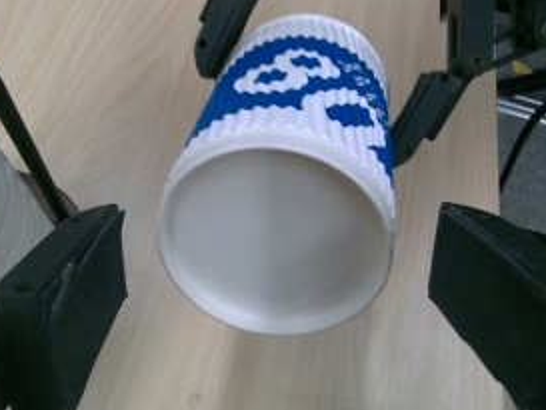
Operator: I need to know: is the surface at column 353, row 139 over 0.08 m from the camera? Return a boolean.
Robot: true
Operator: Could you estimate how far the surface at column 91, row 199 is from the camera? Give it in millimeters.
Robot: Maybe 239 mm.
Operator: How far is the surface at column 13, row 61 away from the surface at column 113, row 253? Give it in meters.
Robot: Roughly 0.256 m.
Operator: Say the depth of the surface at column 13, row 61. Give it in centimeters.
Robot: Its depth is about 27.3 cm.
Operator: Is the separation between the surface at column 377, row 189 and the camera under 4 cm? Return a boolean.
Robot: false
